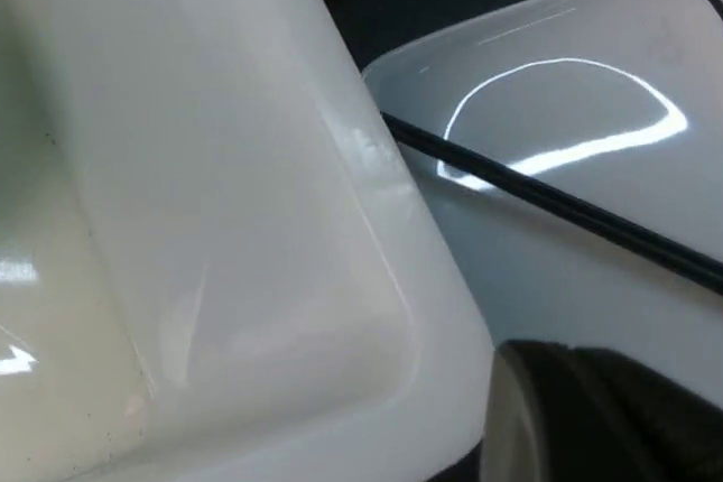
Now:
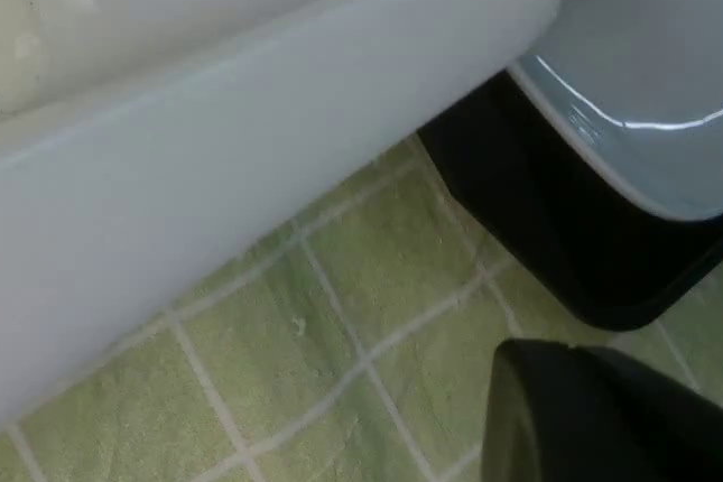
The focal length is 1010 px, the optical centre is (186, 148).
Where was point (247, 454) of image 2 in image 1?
out of view
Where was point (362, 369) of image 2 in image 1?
out of view
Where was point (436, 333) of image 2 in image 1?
out of view
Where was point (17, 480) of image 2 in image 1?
out of view
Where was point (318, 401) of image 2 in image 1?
out of view
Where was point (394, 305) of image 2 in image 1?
out of view
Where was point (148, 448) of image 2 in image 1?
out of view
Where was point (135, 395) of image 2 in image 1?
out of view
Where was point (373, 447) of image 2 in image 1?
out of view
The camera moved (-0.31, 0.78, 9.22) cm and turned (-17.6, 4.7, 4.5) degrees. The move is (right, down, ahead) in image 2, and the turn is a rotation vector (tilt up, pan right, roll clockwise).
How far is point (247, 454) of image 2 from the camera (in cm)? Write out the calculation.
Match in image 1: out of view, so can't triangulate
Depth ≈ 25.8 cm
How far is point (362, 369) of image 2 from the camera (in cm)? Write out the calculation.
Match in image 1: out of view, so can't triangulate
Depth ≈ 27.5 cm
